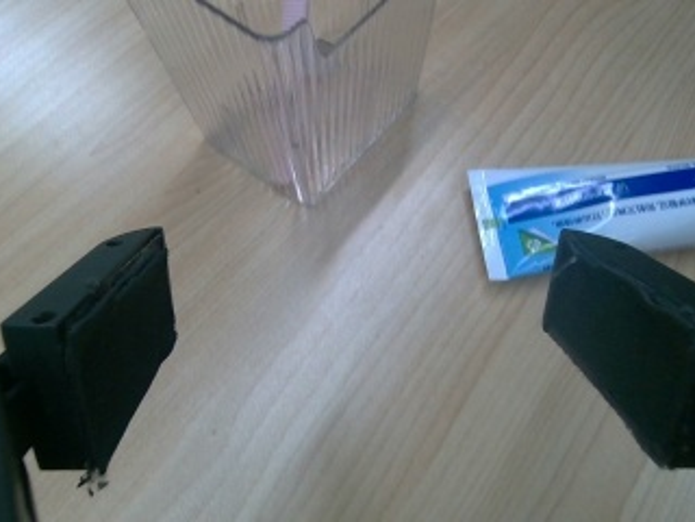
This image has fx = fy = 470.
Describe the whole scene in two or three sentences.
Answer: A clear, ribbed plastic container stands on a light wood-grain surface, with a blue-and-white tube lying to its right. Two dark gripper fingers reach in from the left and right sides of the view.
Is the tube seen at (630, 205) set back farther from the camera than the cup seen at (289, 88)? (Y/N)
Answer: Y
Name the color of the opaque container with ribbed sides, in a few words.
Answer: It's not opaque; it's clear.
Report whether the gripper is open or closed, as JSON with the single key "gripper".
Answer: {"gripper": "open"}
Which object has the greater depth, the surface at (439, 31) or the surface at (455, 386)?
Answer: the surface at (439, 31)
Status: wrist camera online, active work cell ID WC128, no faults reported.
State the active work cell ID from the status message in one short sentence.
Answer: The active work cell ID is WC128.
